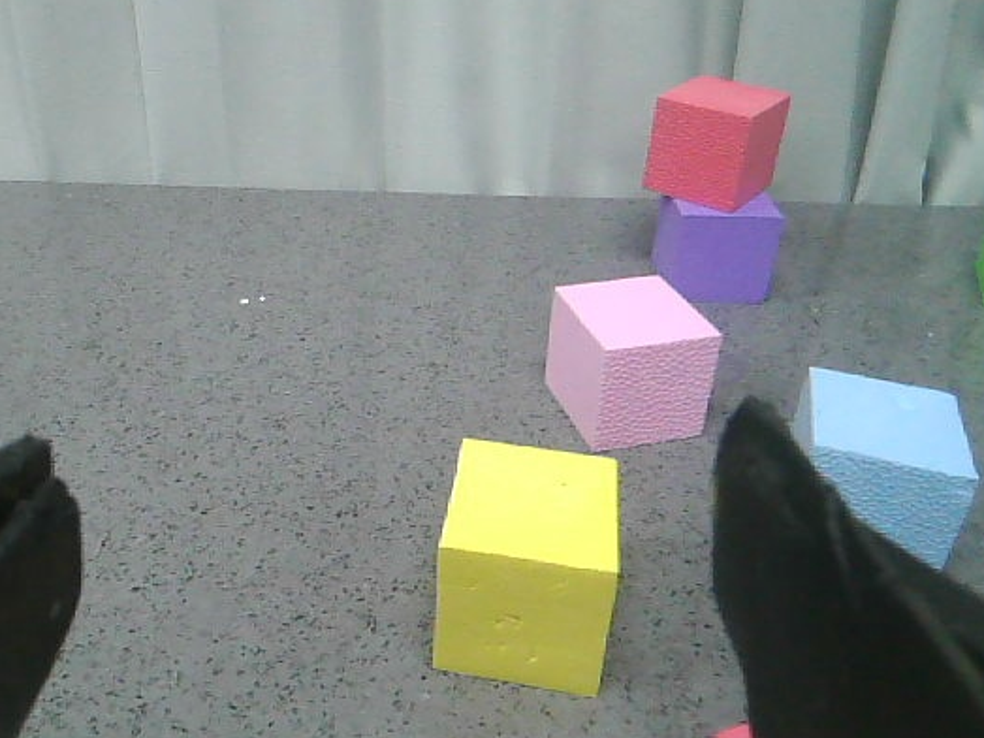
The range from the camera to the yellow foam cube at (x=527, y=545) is 31.2 cm.
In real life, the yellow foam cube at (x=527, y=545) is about 8.4 cm long.
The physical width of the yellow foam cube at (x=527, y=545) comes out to 6.0 cm.
